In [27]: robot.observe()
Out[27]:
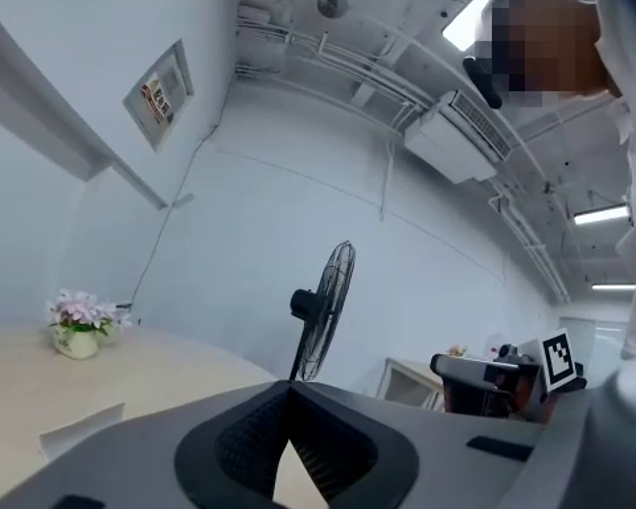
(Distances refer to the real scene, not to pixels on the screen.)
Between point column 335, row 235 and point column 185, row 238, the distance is 127 cm.
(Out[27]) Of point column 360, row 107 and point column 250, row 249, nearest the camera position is point column 250, row 249.
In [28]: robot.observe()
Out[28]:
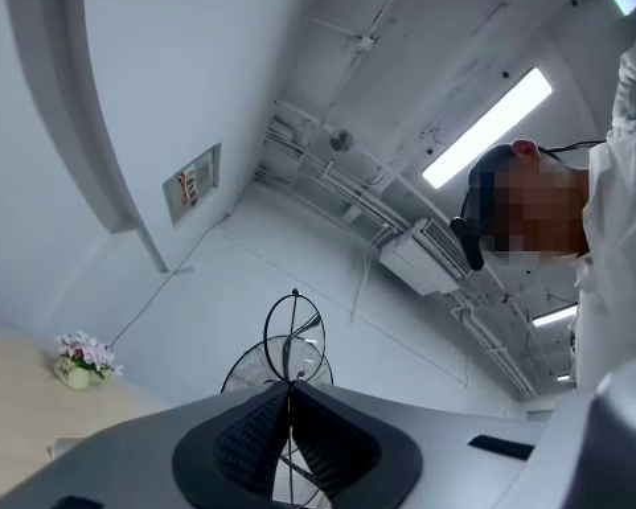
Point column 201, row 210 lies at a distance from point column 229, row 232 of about 50 cm.
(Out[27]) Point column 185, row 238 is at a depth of 140 cm.
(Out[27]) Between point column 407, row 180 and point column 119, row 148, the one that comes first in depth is point column 119, row 148.
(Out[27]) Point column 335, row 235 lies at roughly 181 cm from the camera.
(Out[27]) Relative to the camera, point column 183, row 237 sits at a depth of 140 cm.
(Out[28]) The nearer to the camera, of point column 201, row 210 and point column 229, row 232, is point column 201, row 210.
